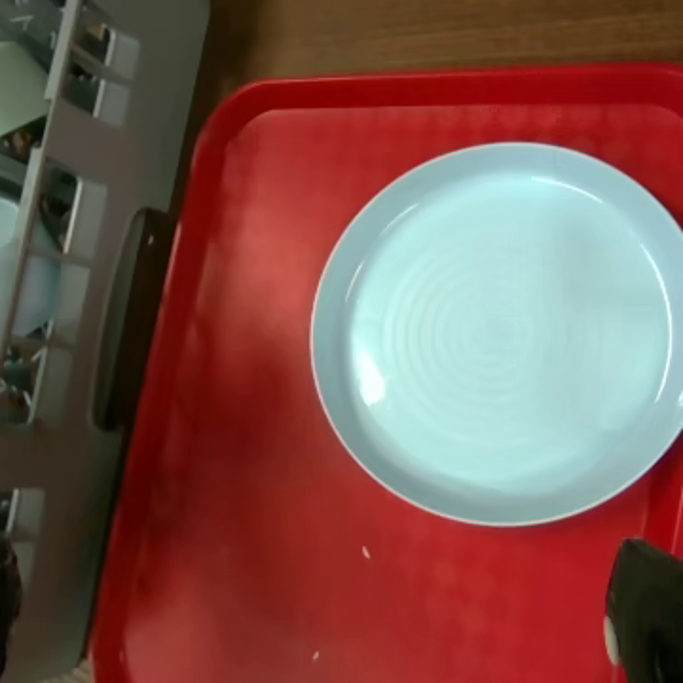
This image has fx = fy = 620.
Prompt: In image space from the wrist cam, does the gripper go up or down toward the red tray @ <287, 577>? Format: JSON
Response: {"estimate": "down"}

Prompt: how far left-right is the light-blue plate @ <511, 325> relative to the hand
Use m. Format: JSON Use signs: + is left.
Response: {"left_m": -0.097}

Prompt: is the red tray @ <287, 577> on the gripper's right side
Format: JSON
Response: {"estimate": false}

Prompt: Looking down the gripper's axis, how far ahead of the tips is the red tray @ <287, 577>? Use m. Format: JSON
Response: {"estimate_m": 0.184}

Prompt: How deep is the light-blue plate @ <511, 325> relative to the fingertips, in the gripper's pointing direction? Use m. Format: JSON
Response: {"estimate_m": 0.211}

